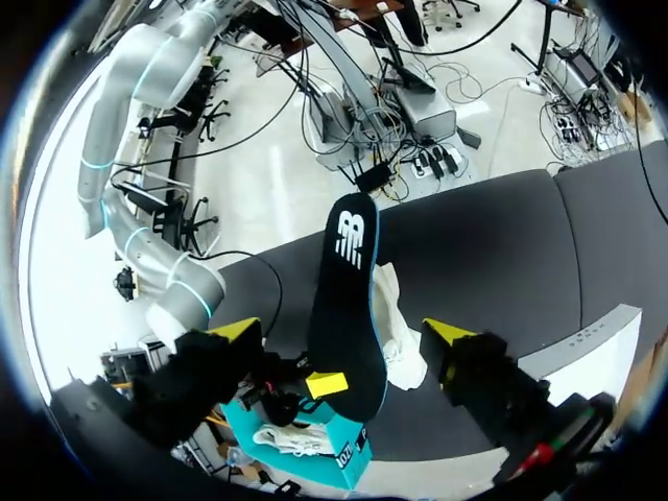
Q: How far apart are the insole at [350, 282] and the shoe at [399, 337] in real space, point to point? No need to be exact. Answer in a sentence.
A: The direct distance between the insole at [350, 282] and the shoe at [399, 337] works out to 8 inches.
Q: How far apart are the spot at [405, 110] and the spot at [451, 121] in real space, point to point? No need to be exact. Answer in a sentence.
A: The direct distance between the spot at [405, 110] and the spot at [451, 121] works out to 9 inches.
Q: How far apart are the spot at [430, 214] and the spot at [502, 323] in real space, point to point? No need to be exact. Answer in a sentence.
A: The direct distance between the spot at [430, 214] and the spot at [502, 323] works out to 11 inches.
